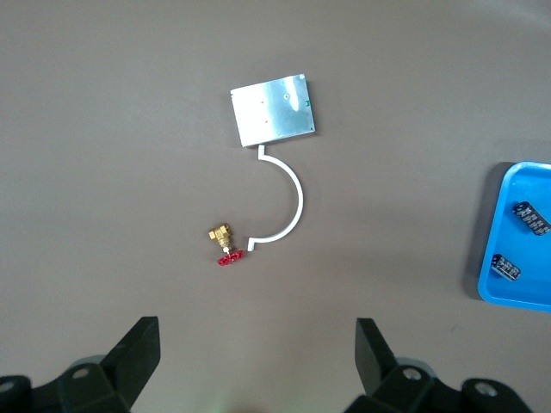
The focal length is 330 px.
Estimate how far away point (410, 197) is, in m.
0.620
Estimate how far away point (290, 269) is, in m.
0.655
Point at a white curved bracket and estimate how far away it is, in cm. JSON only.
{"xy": [263, 157], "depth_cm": 60.5}
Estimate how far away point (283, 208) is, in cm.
63.7
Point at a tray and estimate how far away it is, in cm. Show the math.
Location: (527, 181)
Edge pixels: (514, 165), (514, 306)
Span in pixels = 306 - 165 = 141 px
Real span ≈ 25.9 cm
Depth = focal length * real span / span in pixels = 330 * 25.9 / 141 = 60.6 cm
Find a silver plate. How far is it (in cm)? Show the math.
Location: (272, 109)
Edge pixels: (236, 119), (309, 102)
Span in pixels = sqrt((309 - 236)^2 + (119 - 102)^2) = 75 px
Real span ≈ 12.9 cm
Depth = focal length * real span / span in pixels = 330 * 12.9 / 75 = 56.8 cm
